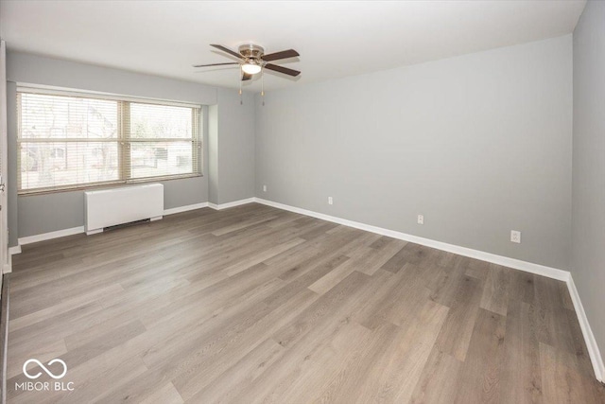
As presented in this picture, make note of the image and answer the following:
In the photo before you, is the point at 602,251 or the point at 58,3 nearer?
the point at 602,251

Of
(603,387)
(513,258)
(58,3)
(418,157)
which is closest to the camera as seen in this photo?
(603,387)

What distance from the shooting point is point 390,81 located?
159 inches

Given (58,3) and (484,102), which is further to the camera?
(484,102)

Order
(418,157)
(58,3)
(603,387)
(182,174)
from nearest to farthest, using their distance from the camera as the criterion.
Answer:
(603,387), (58,3), (418,157), (182,174)

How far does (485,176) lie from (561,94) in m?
1.02

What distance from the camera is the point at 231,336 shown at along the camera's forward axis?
2.08 metres

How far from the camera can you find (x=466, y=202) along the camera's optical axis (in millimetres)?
3529

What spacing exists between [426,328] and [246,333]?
54.1 inches

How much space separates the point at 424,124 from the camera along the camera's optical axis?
378 centimetres

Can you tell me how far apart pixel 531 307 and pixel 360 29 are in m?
2.94

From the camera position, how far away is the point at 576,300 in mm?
2486

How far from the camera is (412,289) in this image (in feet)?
9.13

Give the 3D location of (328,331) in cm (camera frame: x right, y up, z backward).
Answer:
(20, -98, -215)

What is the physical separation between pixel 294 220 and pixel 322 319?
288cm

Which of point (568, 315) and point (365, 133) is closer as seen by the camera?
point (568, 315)

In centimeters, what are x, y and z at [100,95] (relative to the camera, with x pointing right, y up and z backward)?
(-306, 162, -431)

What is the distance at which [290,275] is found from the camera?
3.03 m

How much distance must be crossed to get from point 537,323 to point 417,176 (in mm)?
2150

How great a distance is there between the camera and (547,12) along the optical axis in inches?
91.2

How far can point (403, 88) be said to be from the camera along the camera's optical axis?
3.92m

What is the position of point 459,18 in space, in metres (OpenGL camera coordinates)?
(1.36, 1.58, -2.45)

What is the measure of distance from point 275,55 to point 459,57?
2247 millimetres
